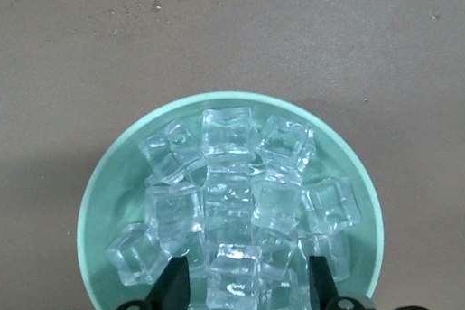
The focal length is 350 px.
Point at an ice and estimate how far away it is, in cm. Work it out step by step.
Pixel: (135, 253)
Endpoints: (116, 267), (158, 244)
Apparent size = sqrt((158 - 116)**2 + (267 - 244)**2) = 48 px
True size ~ 2.2 cm
Depth = focal length * true size / apparent size = 350 * 2.2 / 48 = 16.0 cm
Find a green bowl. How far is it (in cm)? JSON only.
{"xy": [113, 201], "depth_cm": 16.2}
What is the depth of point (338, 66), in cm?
19.9
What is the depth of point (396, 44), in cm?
19.9
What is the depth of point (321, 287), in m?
0.128
